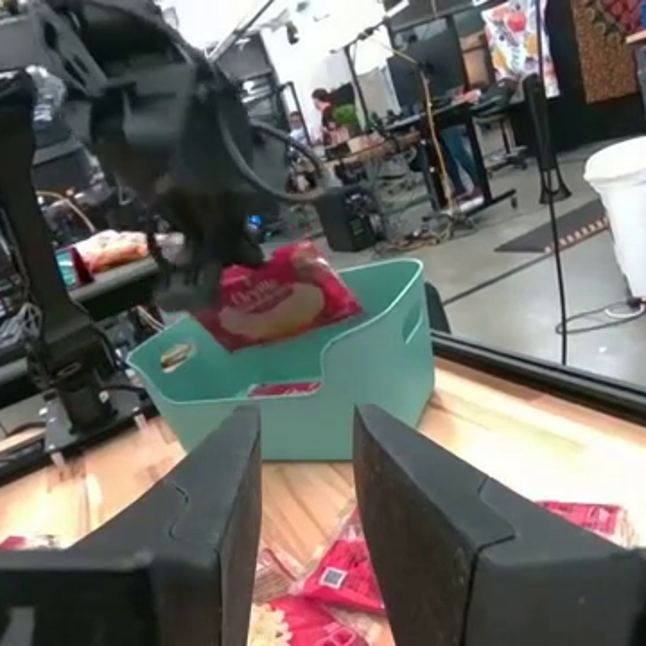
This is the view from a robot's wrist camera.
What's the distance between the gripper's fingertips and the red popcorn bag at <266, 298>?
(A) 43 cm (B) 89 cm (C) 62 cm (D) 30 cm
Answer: (A) 43 cm
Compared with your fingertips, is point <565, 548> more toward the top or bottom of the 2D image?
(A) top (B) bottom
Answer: (B) bottom
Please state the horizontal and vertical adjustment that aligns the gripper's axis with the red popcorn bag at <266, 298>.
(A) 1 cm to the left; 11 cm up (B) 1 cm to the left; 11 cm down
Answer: (B) 1 cm to the left; 11 cm down
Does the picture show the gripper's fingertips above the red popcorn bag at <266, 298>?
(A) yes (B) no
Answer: (B) no
